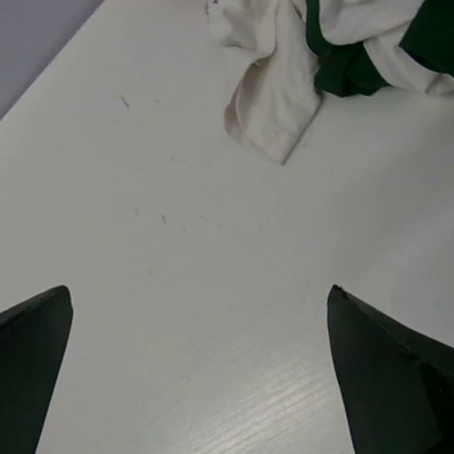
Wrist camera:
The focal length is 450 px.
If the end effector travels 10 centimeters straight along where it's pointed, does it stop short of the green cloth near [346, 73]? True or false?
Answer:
true
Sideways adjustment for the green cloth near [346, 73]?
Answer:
10.0 centimeters right
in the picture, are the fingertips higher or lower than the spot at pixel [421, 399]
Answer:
higher
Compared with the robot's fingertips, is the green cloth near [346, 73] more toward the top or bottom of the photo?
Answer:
top
